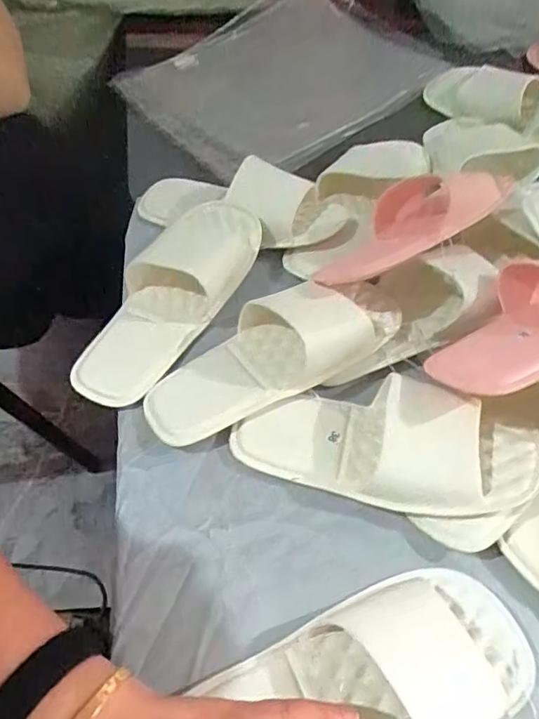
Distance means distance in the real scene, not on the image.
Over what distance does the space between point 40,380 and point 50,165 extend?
0.675 metres

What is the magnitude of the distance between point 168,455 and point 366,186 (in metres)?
0.400

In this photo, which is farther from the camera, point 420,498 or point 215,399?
point 215,399

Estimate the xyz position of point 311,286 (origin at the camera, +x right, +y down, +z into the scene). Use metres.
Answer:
(0.037, -0.066, 0.479)

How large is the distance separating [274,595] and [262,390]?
15.8 centimetres

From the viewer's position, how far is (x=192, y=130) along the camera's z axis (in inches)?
27.05

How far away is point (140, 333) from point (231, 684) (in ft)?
0.979

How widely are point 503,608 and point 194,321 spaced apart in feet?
1.103

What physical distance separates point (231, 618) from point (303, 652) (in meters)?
0.051

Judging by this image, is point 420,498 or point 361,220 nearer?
point 420,498

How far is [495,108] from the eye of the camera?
69.3cm

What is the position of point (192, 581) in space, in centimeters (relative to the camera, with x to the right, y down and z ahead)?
(-5.3, 15.4, 37.1)

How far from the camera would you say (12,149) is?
24.50 inches

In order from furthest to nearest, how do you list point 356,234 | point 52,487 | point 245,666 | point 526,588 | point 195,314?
point 52,487 > point 356,234 > point 195,314 > point 526,588 > point 245,666

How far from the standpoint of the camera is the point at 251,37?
2.834ft

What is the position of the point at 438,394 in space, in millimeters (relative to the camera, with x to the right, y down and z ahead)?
(128, 27, 404)

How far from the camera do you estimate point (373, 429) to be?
0.438m

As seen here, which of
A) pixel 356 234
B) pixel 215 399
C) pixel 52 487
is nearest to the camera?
pixel 215 399

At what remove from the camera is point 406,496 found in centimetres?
38.6

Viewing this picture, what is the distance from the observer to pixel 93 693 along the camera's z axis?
0.268m

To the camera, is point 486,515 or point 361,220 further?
point 361,220

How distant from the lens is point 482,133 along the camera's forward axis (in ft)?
2.229

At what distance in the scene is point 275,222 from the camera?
62.4 centimetres
